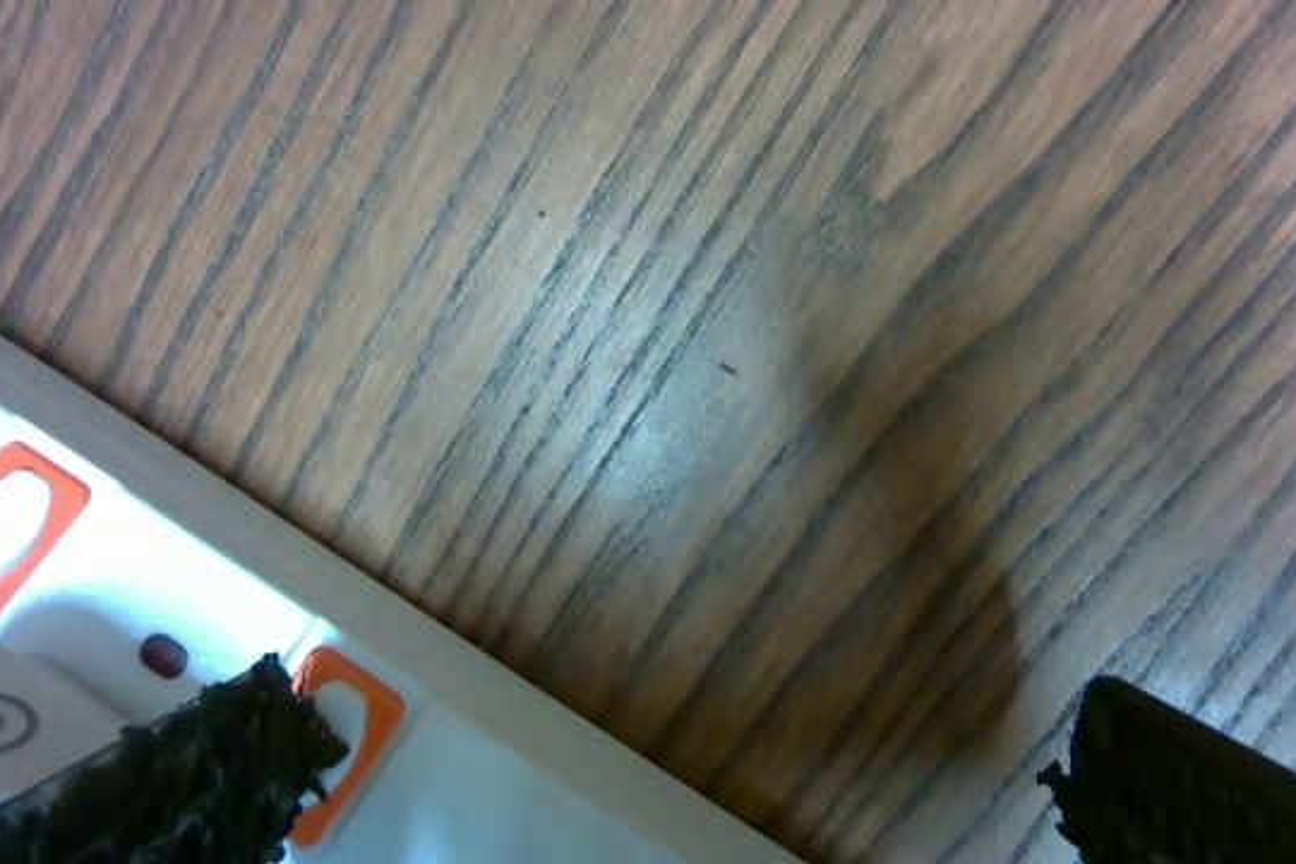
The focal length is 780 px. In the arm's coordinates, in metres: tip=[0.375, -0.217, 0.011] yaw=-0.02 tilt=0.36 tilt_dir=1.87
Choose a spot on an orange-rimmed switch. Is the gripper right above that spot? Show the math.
Orange-rimmed switch: pixel (10, 517)
Going straight down, the gripper lands at: (716, 647)
Gap right in the picture: about -0.097 m
Gap up in the picture: about 0.021 m
Picture right, in the arm's axes = (cos(yaw), sin(yaw)) = (cos(-0.02), sin(-0.02)) = (1.000, -0.020)
Picture up, in the arm's axes = (-sin(yaw), cos(yaw)) = (0.020, 1.000)
Move = gap right * picture right + gap up * picture up = -0.097 * (1.000, -0.020) + 0.021 * (0.020, 1.000) = (-0.097, 0.023) m
Goal = tip + move = (0.375, -0.217) + (-0.097, 0.023) = (0.278, -0.194) m
Length of the move = sqrt((-0.097)^2 + 0.023^2) = 0.100 m
Lined up (within 0.02 m)? 0.100 >= 0.02, so no
